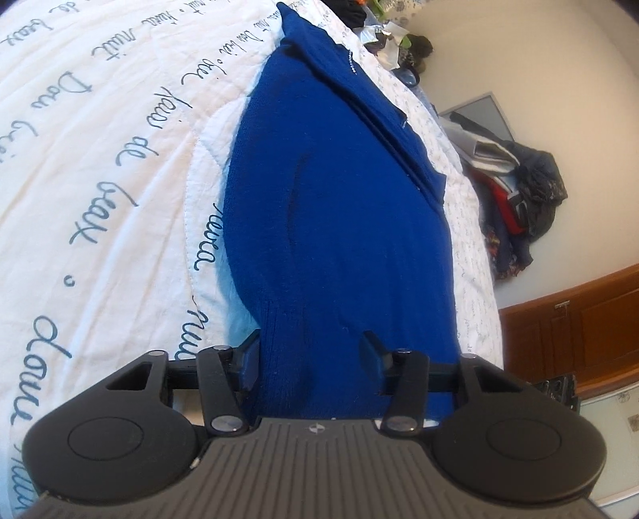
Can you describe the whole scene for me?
A blue knitted garment lies on a bed covered with a white cloth that has dark cursive writing printed on it. A black gripper reaches in from the bottom of the view. In the background there is a pile of hanging clothes against a pale wall, along with some brown wooden furniture or a door.
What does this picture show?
It shows a black gripper over a blue knitted garment spread on a white bed cover with printed writing.
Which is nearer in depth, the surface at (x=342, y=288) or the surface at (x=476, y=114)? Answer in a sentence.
The surface at (x=342, y=288) is in front.
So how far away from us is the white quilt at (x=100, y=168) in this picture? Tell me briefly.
Maybe 11.6 cm.
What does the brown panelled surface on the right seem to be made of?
Wood
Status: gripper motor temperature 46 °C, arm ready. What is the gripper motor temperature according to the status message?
The gripper motor temperature is 46 °C.
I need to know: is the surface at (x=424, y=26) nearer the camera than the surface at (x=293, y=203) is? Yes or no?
No
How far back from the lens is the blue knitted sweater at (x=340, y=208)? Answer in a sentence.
I'd say 26.7 cm.
